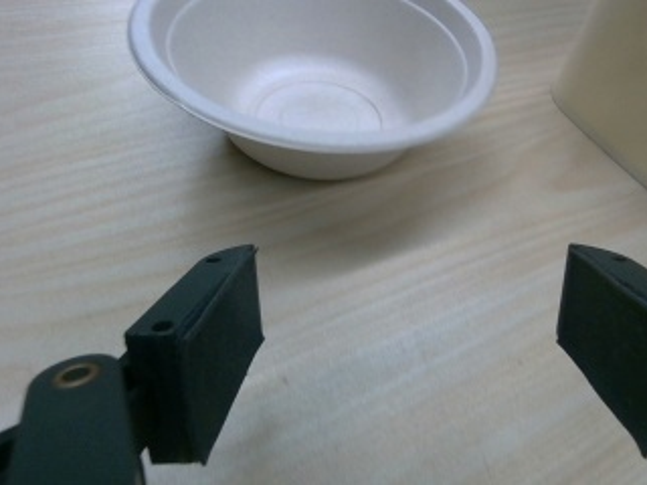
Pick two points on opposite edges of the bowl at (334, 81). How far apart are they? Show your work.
Physical span ≈ 11.0 cm
Edges: (158, 89), (490, 89)
Span in pixels = 490 - 158 = 332 px
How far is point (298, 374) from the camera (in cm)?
13.3
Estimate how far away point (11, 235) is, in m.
0.145
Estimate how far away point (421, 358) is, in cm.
14.2
